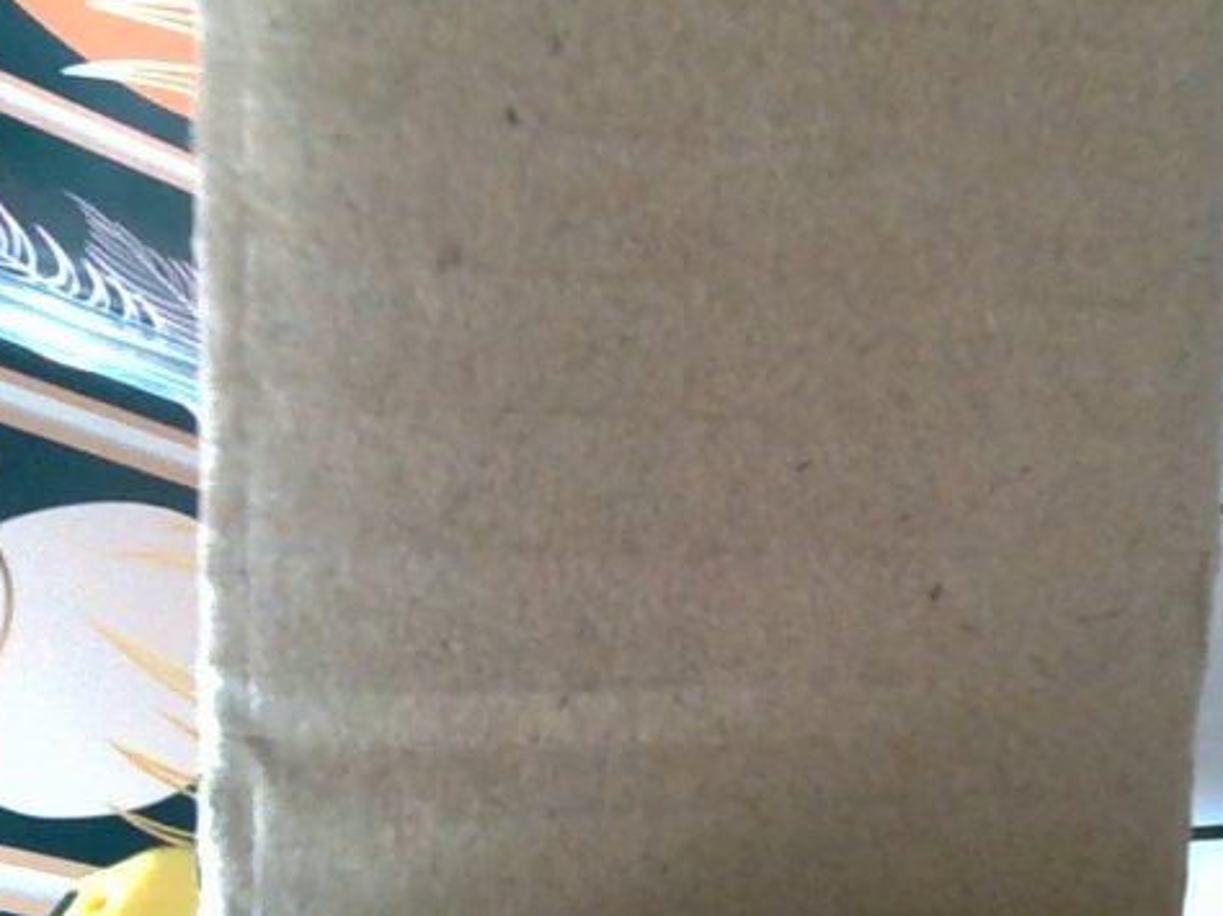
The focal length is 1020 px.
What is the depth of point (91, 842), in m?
0.761
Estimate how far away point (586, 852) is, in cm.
5.4
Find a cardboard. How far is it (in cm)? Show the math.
Position in the image: (718, 336)
Endpoints: (207, 566), (1211, 566)
Apparent size = 1211 - 207 = 1004 px
Real size ≈ 5.3 cm
Distance from the camera = focal length · real size / apparent size = 1020 · 5.3 / 1004 = 5.4 cm
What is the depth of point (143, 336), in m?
0.848
